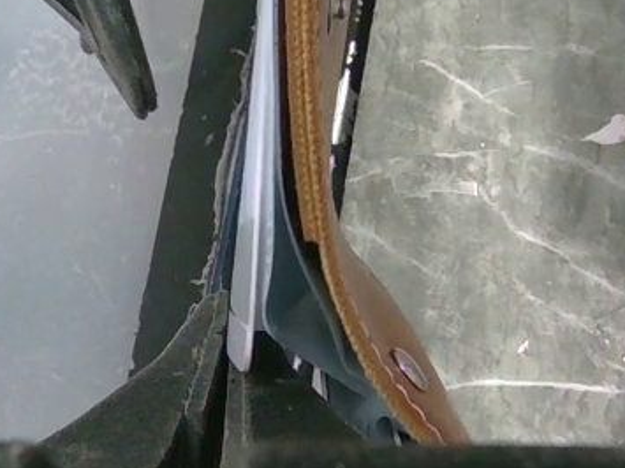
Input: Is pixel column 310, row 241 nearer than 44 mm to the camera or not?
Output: No
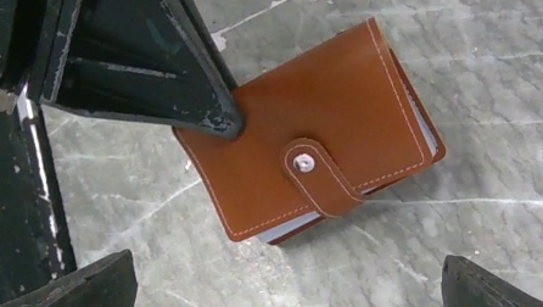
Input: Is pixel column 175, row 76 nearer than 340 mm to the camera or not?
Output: Yes
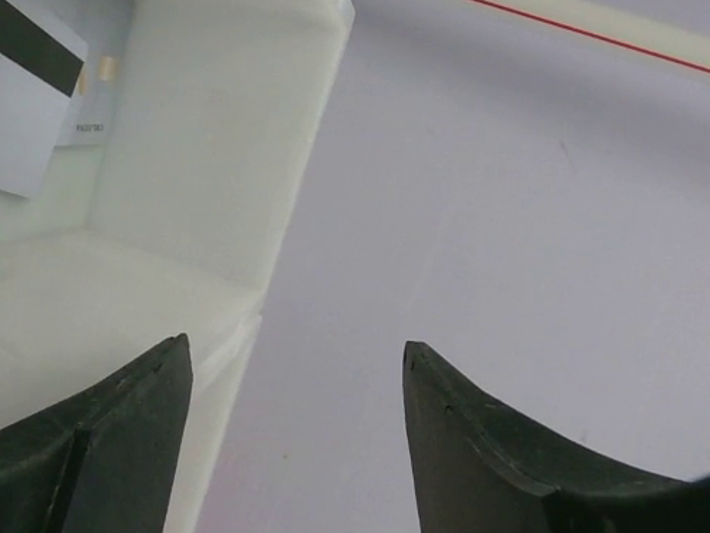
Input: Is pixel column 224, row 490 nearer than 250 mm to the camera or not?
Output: No
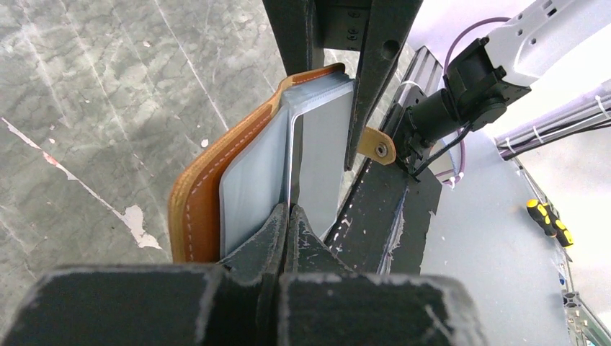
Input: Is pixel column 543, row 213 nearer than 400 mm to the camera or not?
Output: No
